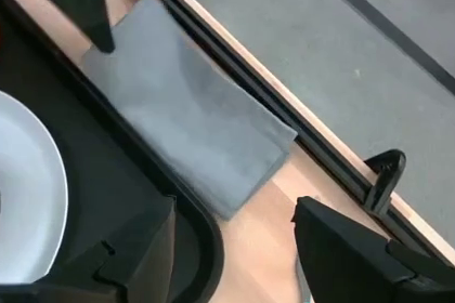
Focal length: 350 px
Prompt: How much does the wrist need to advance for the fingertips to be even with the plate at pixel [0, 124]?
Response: 24.7 centimeters

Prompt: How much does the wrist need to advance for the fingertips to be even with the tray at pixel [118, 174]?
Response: 24.0 centimeters

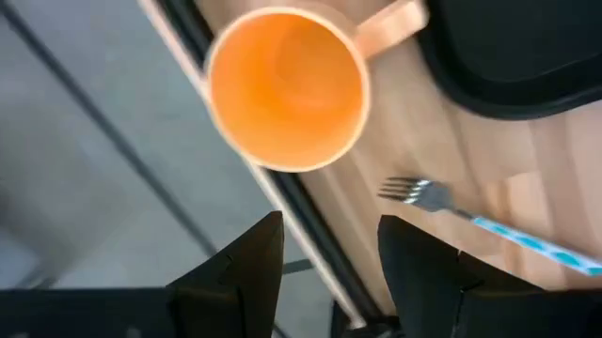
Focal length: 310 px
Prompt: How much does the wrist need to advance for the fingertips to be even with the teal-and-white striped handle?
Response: 12.9 centimeters

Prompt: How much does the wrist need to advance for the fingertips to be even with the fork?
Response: 14.5 centimeters

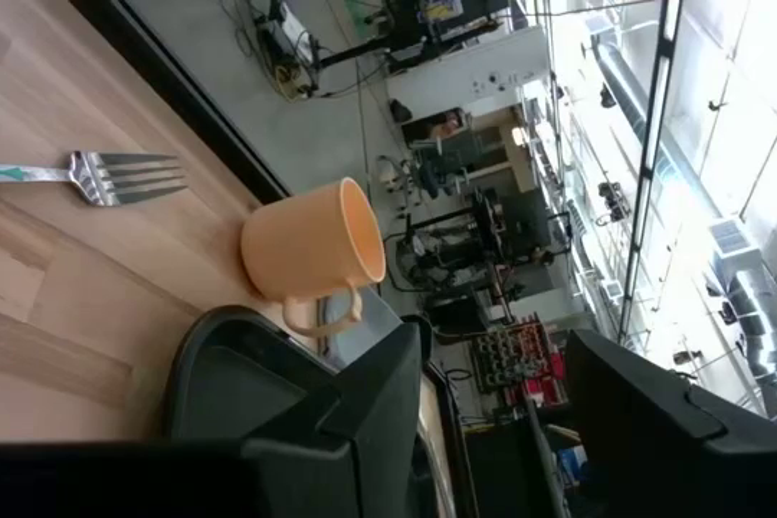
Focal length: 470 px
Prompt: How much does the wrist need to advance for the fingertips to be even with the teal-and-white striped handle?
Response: 9.6 centimeters

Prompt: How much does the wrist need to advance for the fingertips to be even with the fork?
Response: 14.7 centimeters

